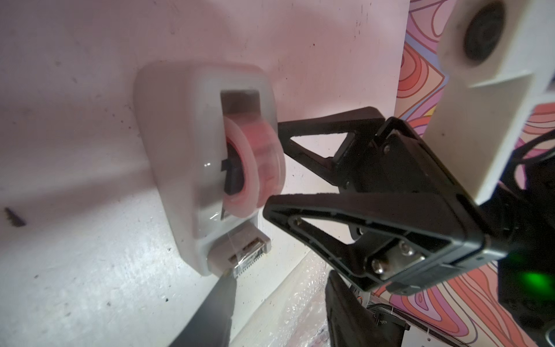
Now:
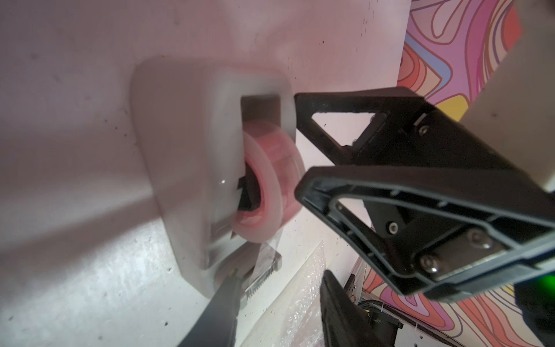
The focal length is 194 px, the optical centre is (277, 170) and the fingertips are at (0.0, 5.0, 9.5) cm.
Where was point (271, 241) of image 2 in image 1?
[258, 224]
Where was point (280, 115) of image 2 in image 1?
[260, 108]
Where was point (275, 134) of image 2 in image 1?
[258, 123]
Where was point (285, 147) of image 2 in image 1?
[266, 136]
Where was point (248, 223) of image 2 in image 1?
[233, 202]
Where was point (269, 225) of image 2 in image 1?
[250, 202]
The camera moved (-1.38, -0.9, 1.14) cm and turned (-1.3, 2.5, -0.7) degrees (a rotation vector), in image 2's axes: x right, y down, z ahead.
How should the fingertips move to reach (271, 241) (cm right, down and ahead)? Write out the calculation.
Match in image 1: (258, 224)
Lens distortion: small
With the camera's turn undone = (258, 224) rotated by (1.3, -2.5, 0.7) degrees = (249, 219)
Shift in x = 249 − 271 = -22 px
Pixels from centre = 249 − 277 = -28 px
Depth = (focal length × move right − pixels from centre × move ahead) ÷ shift = (194 × (-1.38) − (-28) × 1.14) ÷ (-22) = (-267.72 − (-31.92)) ÷ (-22) = -235.8 ÷ (-22) = 10.7 cm
Right of the camera ≈ -0.4 cm
Down from the camera ≈ 3.7 cm
From the fingertips = (right, down, depth) − fingertips = (-0.4, 3.7, 10.7) − (0.0, 5.0, 9.5) = (-0.4, -1.3, 1.2) cm
Would the fingertips close on that exact spot? no
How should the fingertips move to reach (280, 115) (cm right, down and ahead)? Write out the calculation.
Match in image 1: (260, 108)
Lens distortion: small
With the camera's turn undone = (260, 108) rotated by (1.3, -2.5, 0.7) degrees = (252, 103)
Shift in x = 252 − 280 = -28 px
Pixels from centre = 252 − 277 = -25 px
Depth = (focal length × move right − pixels from centre × move ahead) ÷ shift = (194 × (-1.38) − (-25) × 1.14) ÷ (-28) = (-267.72 − (-28.5)) ÷ (-28) = -239.22 ÷ (-28) = 8.5 cm
Right of the camera = (x − centre x) × depth ÷ focal length = (280 − 277) × 8.5 ÷ 194 = 0.1 cm
Down from the camera = (y − centre y) × depth ÷ focal length = (115 − 170) × 8.5 ÷ 194 = -2.4 cm
From the fingertips = (right, down, depth) − fingertips = (0.1, -2.4, 8.5) − (0.0, 5.0, 9.5) = (0.1, -7.4, -1.0) cm
Would the fingertips close on that exact spot? no
